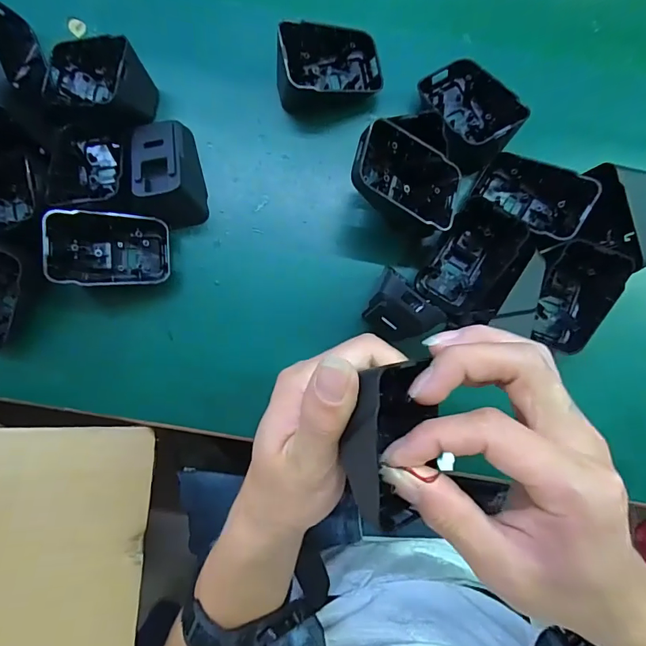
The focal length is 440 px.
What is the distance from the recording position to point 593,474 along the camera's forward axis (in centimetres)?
15.8

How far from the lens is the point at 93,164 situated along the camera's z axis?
0.295 m

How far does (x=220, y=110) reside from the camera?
0.304 m

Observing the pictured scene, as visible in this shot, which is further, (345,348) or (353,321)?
(353,321)

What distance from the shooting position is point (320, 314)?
1.006 feet

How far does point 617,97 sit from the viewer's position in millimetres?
320

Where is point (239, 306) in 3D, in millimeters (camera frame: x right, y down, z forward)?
(-58, -11, 302)

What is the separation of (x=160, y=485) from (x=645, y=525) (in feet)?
3.875

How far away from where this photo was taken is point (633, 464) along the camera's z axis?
0.299 metres

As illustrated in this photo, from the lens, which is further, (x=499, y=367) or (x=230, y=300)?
(x=230, y=300)

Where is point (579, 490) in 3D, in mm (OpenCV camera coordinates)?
(92, 60, 156)

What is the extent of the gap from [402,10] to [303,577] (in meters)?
0.449

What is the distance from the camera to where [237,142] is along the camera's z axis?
301 mm

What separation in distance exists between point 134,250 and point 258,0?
205 millimetres

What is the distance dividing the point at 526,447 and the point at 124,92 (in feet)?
0.966

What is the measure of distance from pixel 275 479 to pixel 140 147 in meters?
0.218

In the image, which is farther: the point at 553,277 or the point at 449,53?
the point at 449,53

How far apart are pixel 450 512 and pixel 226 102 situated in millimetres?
290

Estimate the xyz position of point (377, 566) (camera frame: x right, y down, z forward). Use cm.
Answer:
(4.5, 20.1, 36.0)

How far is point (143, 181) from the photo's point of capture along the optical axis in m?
0.266

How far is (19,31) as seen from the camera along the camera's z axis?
0.291m

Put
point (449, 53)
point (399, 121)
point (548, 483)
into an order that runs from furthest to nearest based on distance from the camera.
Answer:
point (449, 53) → point (399, 121) → point (548, 483)

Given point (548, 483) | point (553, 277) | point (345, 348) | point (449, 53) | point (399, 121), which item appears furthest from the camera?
point (449, 53)
